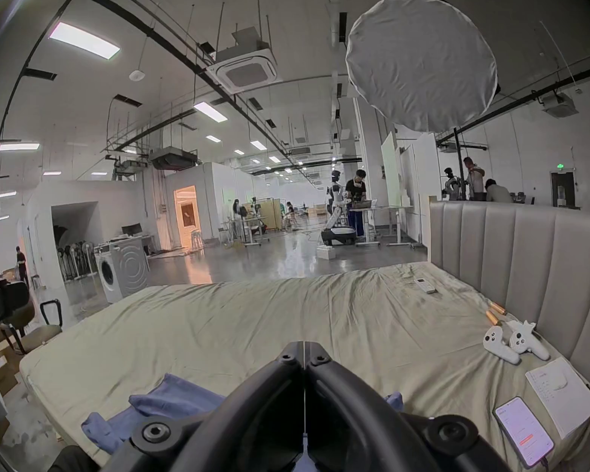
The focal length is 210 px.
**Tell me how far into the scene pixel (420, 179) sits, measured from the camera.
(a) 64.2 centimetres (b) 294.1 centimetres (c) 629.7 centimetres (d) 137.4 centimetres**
b

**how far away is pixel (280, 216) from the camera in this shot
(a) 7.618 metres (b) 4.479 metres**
a

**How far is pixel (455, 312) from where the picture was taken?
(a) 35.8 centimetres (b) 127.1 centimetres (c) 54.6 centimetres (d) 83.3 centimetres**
c

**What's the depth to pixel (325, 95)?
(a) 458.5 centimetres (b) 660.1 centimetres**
b

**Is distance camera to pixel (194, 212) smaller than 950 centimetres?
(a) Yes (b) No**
a

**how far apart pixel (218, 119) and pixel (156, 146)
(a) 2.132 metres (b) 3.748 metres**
b

